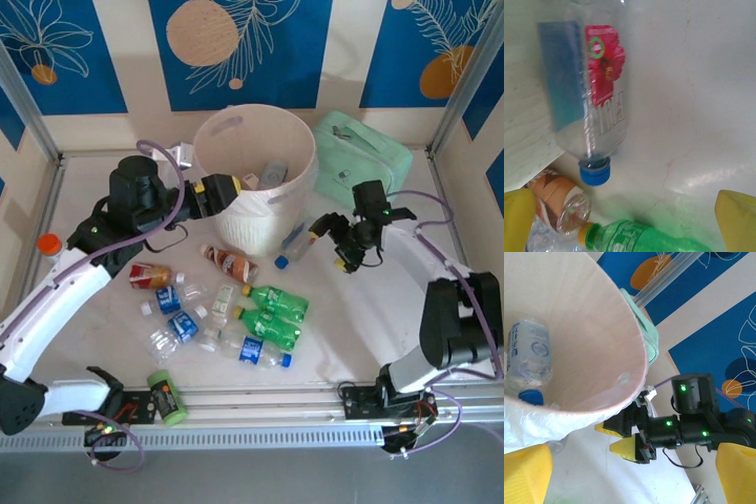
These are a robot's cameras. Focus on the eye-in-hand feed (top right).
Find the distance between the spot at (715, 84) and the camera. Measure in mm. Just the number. 141
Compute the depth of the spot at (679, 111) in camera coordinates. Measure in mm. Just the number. 162
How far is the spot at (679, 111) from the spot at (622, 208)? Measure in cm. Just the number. 15.5
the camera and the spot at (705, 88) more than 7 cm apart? Yes
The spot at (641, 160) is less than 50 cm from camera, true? Yes
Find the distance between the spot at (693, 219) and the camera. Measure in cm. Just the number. 20.2
